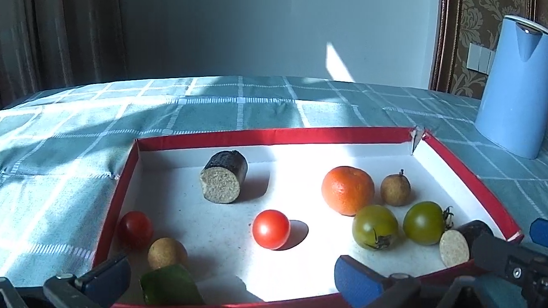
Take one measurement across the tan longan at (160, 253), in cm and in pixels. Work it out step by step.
Physical span ≈ 2.4 cm
Edges: (147, 254), (186, 252)
Span in the image = √((186 - 147)² + (254 - 252)²) = 39 px
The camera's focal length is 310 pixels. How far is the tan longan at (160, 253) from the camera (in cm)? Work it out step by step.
Depth = focal length × physical span / span in the image = 310 × 2.4 / 39 = 19.1 cm
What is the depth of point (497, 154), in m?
0.348
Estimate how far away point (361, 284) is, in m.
0.104
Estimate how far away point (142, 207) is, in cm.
25.1
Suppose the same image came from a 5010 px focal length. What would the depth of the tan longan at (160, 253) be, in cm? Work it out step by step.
Depth = focal length × physical span / span in the image = 5010 × 2.4 / 39 = 308.3 cm
